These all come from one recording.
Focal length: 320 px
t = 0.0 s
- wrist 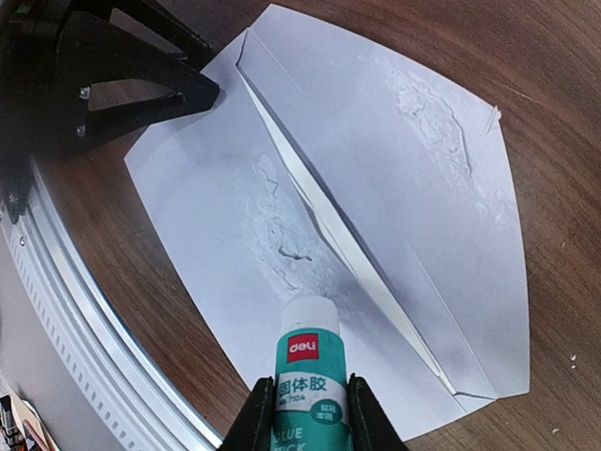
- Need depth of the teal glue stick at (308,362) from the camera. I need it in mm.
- around 84 mm
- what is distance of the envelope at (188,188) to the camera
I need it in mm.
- around 163 mm
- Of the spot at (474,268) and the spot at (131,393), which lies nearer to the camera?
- the spot at (474,268)
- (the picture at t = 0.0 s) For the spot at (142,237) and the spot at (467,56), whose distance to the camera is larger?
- the spot at (142,237)
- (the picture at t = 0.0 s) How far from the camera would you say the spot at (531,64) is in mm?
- around 102 mm
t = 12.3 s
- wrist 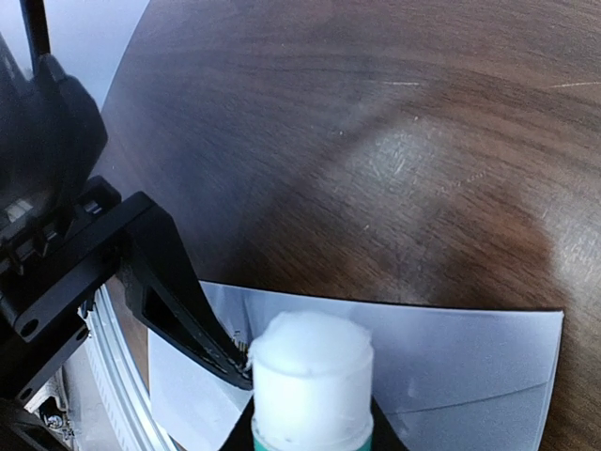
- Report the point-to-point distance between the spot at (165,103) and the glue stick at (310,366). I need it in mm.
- around 244 mm
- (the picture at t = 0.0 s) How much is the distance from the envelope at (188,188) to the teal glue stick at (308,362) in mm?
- around 116 mm
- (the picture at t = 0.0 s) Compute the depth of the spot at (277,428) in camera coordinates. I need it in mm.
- around 67 mm
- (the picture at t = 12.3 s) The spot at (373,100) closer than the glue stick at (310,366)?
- no
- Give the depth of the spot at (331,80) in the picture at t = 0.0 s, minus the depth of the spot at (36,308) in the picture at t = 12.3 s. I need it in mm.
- 62 mm
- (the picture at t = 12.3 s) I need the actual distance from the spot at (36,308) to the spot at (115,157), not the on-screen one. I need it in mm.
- around 286 mm
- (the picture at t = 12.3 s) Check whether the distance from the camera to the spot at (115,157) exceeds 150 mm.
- yes
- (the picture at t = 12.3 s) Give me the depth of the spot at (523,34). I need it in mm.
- around 71 mm
